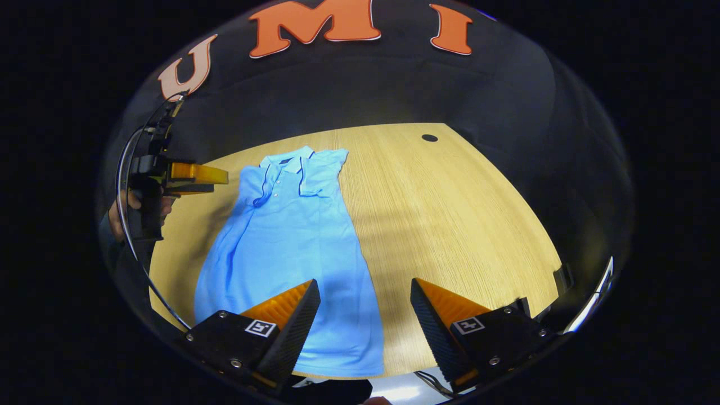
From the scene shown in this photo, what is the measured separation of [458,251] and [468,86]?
23.90 inches

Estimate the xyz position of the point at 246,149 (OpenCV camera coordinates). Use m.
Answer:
(-0.447, -0.252, 0.563)

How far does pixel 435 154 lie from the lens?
0.427 meters

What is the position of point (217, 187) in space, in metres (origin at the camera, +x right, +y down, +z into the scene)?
(-0.432, -0.069, 0.414)

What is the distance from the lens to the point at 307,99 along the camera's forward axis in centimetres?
43.9

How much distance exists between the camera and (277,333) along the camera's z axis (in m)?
0.062

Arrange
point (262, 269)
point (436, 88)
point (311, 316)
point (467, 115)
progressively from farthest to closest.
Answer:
point (467, 115) → point (436, 88) → point (262, 269) → point (311, 316)

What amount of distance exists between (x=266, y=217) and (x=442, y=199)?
1.087 feet

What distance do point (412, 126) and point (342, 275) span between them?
0.590m

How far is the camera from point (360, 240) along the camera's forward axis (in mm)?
265

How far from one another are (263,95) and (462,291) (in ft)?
2.282

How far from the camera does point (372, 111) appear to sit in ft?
1.698

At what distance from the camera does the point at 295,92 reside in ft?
1.335

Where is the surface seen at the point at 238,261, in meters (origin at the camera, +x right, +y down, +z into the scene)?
(-0.205, 0.102, 0.237)

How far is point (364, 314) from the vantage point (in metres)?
0.181

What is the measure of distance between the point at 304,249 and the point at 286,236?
4.5cm

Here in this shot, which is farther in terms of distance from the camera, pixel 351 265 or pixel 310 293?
pixel 351 265

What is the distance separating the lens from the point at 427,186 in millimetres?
340

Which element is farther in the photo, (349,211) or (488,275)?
(349,211)

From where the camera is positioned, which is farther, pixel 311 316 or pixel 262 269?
pixel 262 269

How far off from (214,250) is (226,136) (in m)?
0.498

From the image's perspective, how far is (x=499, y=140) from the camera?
475mm

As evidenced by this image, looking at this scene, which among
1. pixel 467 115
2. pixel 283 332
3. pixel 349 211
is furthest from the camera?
pixel 467 115
